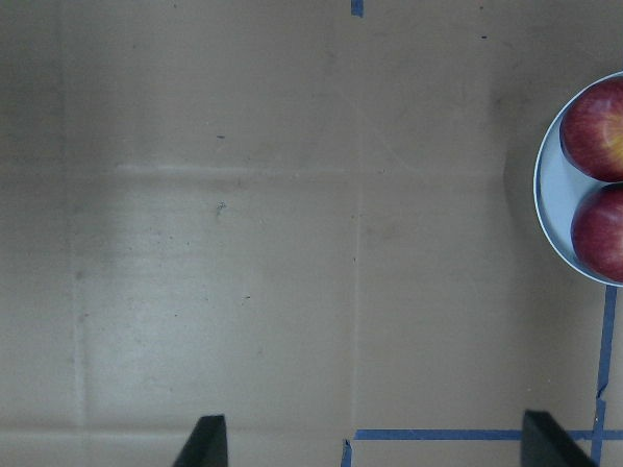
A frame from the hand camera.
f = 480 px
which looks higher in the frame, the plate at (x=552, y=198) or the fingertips In the frame, the plate at (x=552, y=198) appears higher than the fingertips.
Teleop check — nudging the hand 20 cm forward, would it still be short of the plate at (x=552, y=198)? yes
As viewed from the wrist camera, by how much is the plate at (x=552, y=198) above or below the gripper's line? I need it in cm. In the eye-in-hand camera, the up/down gap between the gripper's aim and the plate at (x=552, y=198) is 7.6 cm up.
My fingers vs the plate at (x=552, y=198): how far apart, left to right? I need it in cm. Measured sideways from the fingers, the position of the plate at (x=552, y=198) is 17.3 cm to the right.
